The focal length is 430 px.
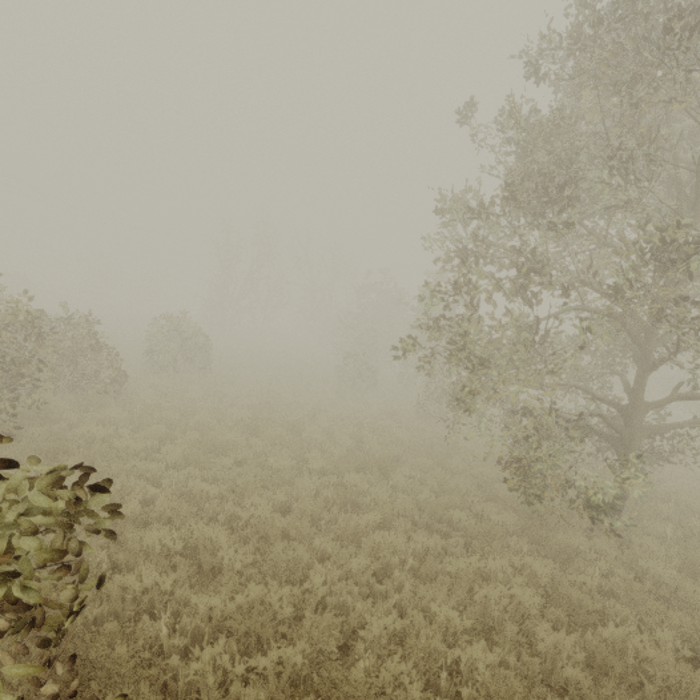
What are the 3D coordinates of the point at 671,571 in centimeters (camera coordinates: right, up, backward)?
(567, -393, -737)

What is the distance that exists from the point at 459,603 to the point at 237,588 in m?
3.14

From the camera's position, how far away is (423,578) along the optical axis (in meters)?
6.66

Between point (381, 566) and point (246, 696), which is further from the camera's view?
point (381, 566)

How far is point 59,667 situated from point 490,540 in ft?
20.0

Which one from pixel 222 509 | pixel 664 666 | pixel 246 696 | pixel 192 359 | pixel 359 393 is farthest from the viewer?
pixel 359 393

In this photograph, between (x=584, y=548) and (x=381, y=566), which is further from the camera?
(x=584, y=548)

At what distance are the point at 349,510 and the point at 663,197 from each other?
1171 centimetres

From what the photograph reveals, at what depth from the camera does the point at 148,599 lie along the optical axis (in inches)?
201

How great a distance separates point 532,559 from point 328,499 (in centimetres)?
397

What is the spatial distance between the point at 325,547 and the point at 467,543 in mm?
2821

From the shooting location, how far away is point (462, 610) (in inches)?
222

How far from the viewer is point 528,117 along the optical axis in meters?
8.68

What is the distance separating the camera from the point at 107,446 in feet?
28.0

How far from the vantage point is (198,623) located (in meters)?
4.37

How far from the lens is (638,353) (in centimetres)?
989

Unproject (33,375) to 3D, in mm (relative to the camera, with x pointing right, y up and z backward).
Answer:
(-7367, -638, -9878)

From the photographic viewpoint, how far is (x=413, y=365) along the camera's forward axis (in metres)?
22.4

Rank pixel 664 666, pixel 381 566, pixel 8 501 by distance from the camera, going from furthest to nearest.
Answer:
pixel 381 566 > pixel 664 666 > pixel 8 501

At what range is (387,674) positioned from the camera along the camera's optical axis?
14.0ft

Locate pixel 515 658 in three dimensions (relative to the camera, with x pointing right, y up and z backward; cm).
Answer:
(202, -378, -505)
